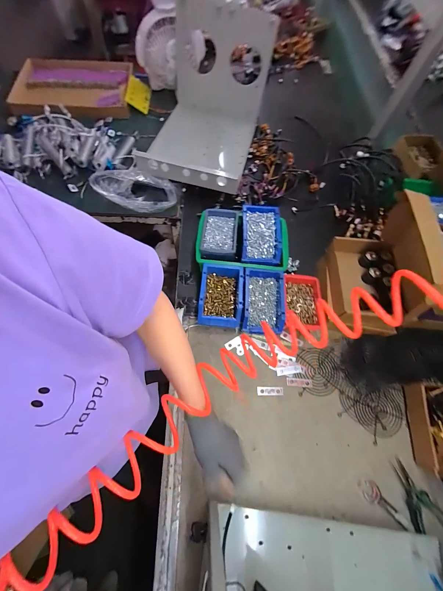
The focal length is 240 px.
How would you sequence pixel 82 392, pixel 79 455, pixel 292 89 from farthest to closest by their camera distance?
pixel 292 89 → pixel 79 455 → pixel 82 392

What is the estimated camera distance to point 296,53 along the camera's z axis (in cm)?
116.2

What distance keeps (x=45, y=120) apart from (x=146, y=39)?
0.468 m

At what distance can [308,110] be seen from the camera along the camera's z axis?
3.645 feet

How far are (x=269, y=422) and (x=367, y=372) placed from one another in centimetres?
27.2

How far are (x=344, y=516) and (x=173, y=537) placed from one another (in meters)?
0.336

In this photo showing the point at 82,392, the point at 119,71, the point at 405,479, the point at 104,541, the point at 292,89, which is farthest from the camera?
the point at 292,89

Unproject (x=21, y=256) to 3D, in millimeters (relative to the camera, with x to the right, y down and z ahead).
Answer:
(-123, -24, 148)

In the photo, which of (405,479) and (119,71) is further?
(119,71)

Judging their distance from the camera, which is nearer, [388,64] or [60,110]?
[60,110]

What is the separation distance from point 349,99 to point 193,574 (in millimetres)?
1626

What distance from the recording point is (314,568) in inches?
17.19

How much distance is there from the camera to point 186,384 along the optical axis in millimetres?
411

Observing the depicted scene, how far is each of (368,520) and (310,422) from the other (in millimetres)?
194

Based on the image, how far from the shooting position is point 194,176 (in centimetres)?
73.1

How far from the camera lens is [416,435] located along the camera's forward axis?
1.763 feet

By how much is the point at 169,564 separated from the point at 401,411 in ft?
1.917

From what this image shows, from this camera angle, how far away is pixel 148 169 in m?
0.769

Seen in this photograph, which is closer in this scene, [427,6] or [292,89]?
[427,6]

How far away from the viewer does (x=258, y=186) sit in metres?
0.795

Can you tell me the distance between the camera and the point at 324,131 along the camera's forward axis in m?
0.992

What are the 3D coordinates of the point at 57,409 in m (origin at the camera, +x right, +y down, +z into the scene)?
(-0.134, 0.093, 0.196)

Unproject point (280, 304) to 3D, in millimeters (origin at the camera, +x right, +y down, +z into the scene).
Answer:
(153, 24, 620)
